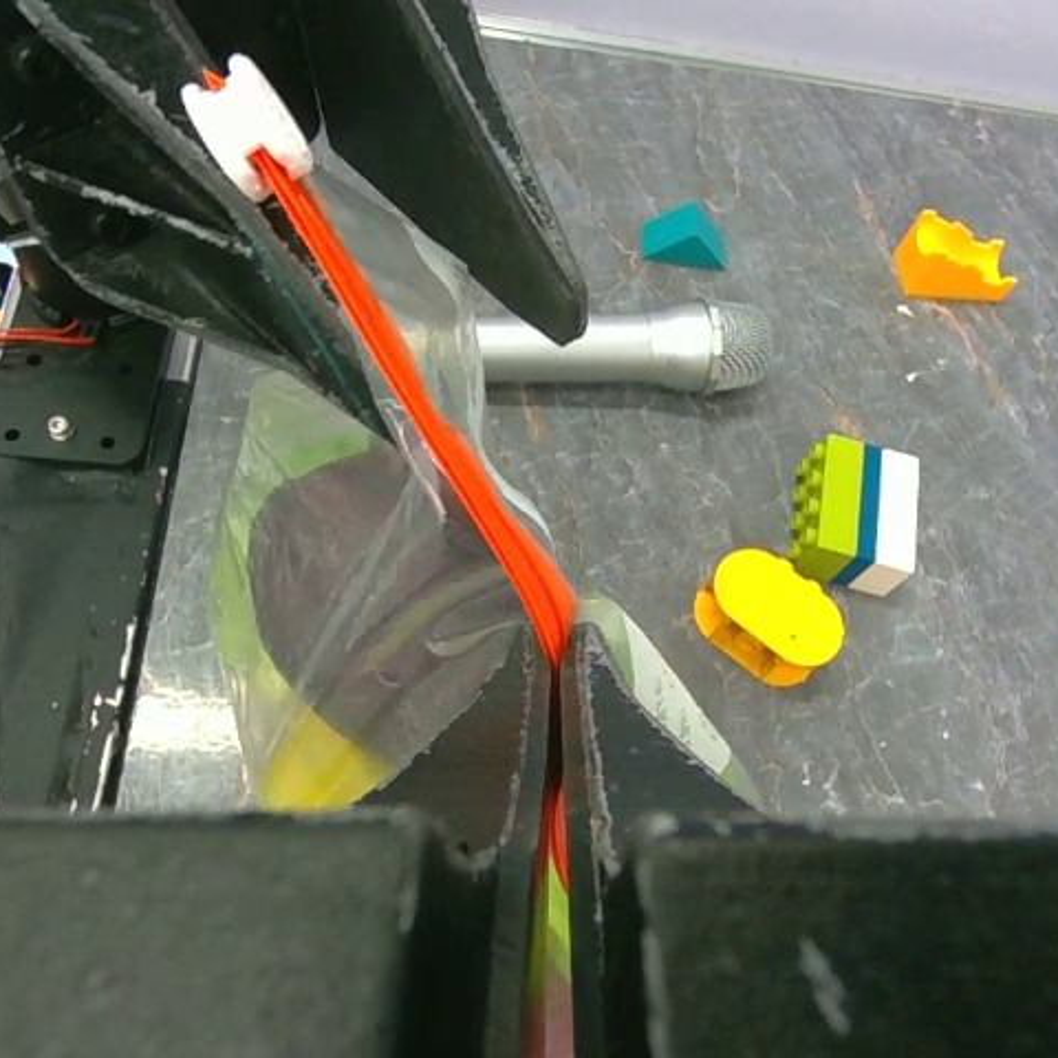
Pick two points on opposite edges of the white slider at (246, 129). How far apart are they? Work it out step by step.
True span ~ 1.2 cm
Edge pixels: (210, 153), (284, 105)
Span in pixels = sqrt((284 - 210)**2 + (153 - 105)**2) = 88 px
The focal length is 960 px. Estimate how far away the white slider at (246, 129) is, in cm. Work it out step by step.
Depth = focal length * true span / span in pixels = 960 * 1.2 / 88 = 13.1 cm
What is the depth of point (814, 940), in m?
0.032
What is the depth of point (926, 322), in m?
0.551
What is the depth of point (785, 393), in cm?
51.2
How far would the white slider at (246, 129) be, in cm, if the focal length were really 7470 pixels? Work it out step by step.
Depth = focal length * true span / span in pixels = 7470 * 1.2 / 88 = 101.9 cm
